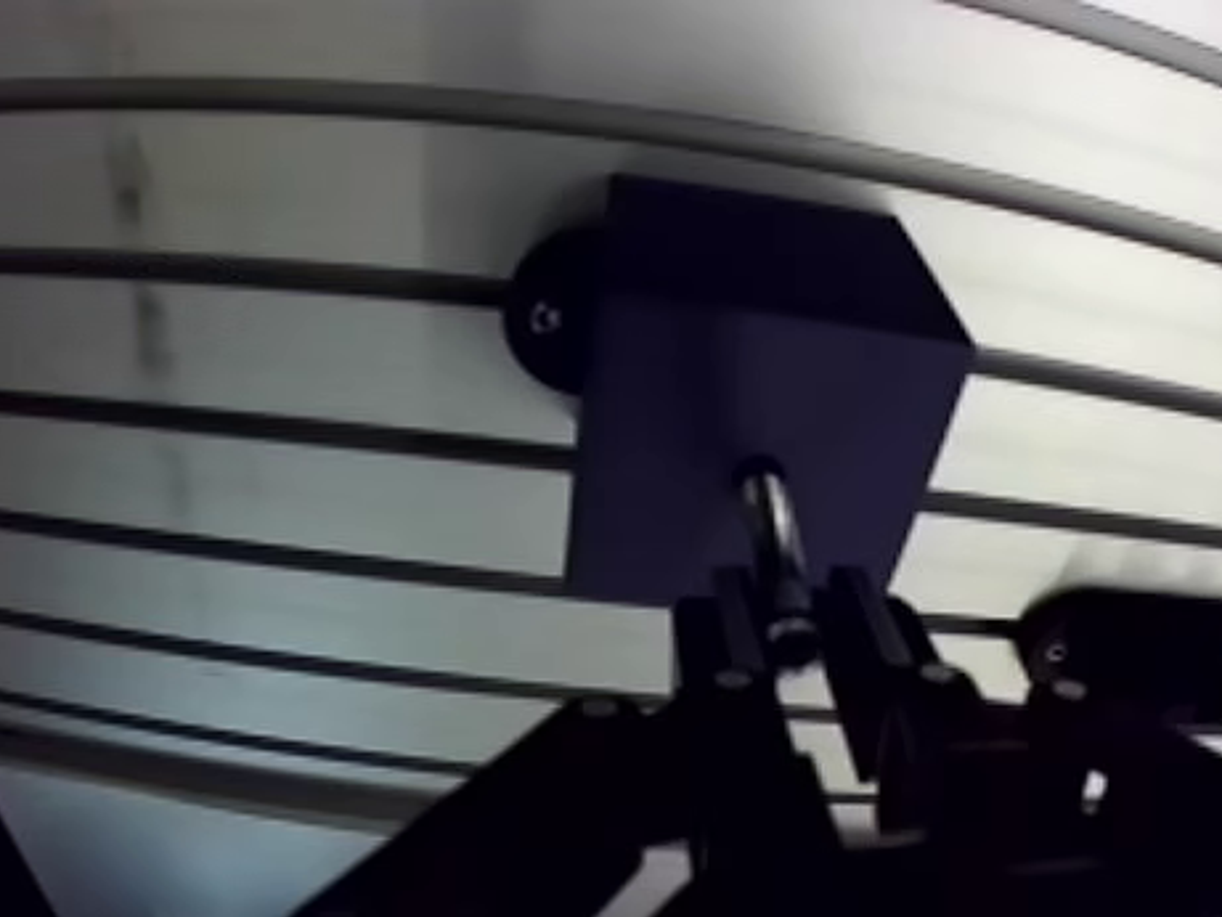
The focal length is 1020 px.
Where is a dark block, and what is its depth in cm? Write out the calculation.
Location: (780, 340)
Edge pixels: (587, 384), (945, 430)
Span in the image = sqrt((945 - 587)**2 + (430 - 384)**2) = 361 px
Real span ~ 7.4 cm
Depth = focal length * real span / span in the image = 1020 * 7.4 / 361 = 20.9 cm
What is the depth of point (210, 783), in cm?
38.8
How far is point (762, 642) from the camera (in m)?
0.149
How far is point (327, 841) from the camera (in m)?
0.396
